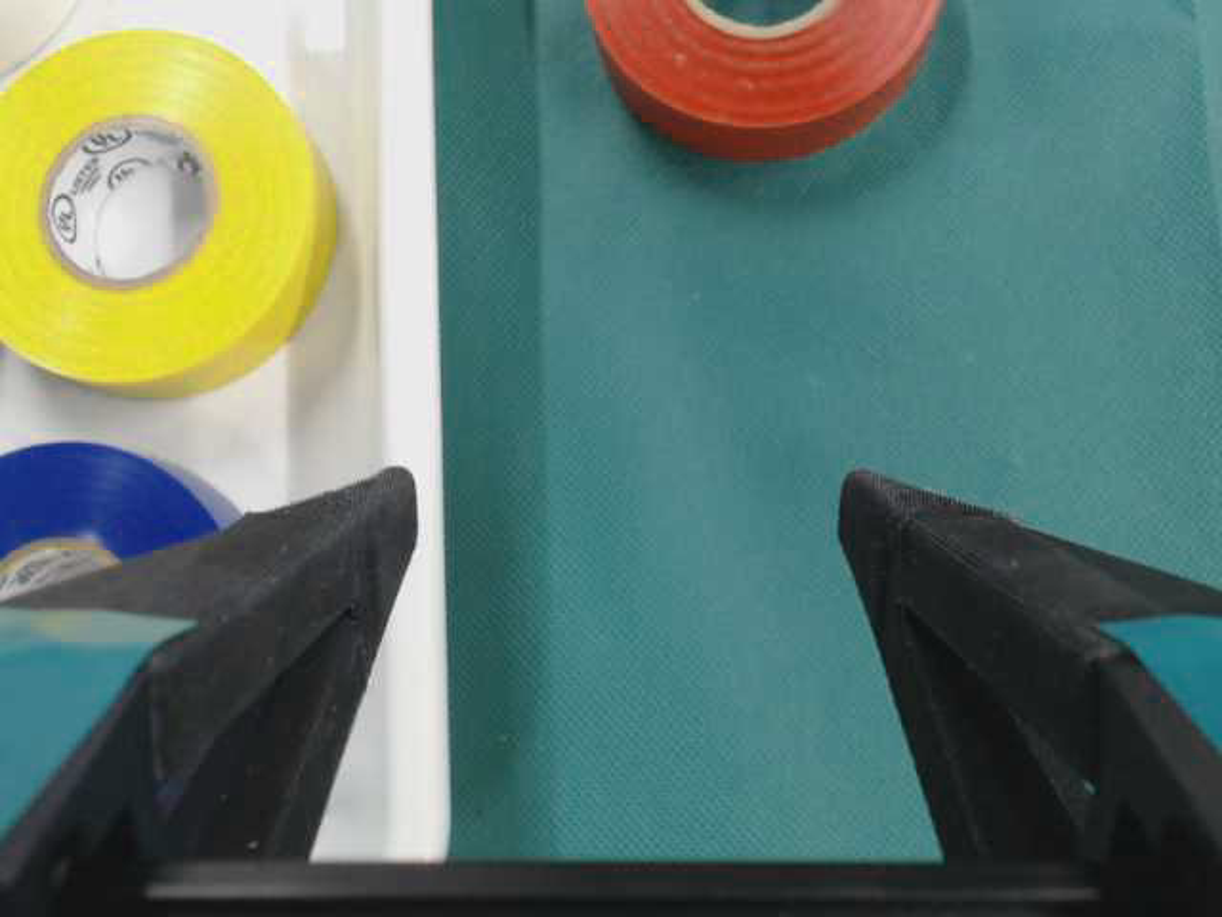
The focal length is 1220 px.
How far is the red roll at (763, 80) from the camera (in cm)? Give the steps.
Real span: about 5.8 cm
Opposite edges: (617, 80), (907, 80)
Span in pixels = 907 - 617 = 290 px
Depth = focal length * real span / span in pixels = 1220 * 5.8 / 290 = 24.4 cm
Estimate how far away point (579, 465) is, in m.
0.250
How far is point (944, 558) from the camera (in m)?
0.123
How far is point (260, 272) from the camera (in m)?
0.241
